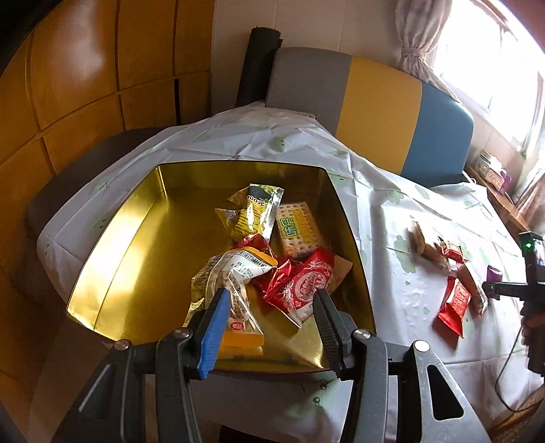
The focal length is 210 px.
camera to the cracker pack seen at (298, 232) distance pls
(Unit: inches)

Roughly 9.8 in.

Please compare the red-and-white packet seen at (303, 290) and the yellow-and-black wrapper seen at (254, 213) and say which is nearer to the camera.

The red-and-white packet.

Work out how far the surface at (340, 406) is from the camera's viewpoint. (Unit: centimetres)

Roughly 13.4 cm.

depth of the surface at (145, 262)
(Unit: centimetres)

Roughly 22.4 cm.

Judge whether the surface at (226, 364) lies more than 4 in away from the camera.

Yes.

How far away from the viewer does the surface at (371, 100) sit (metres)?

Roughly 0.732 m.

